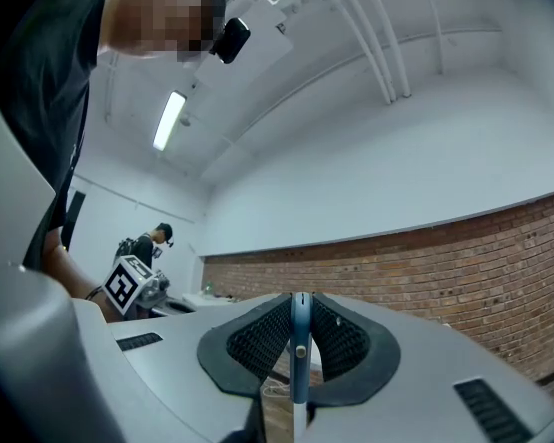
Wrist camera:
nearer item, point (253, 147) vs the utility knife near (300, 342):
utility knife near (300, 342)
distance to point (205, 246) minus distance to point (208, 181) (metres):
-0.60
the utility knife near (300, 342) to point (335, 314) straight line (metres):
0.04
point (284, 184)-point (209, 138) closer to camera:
point (284, 184)
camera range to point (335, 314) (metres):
0.08
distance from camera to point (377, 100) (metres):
1.15
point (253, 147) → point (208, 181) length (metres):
1.71
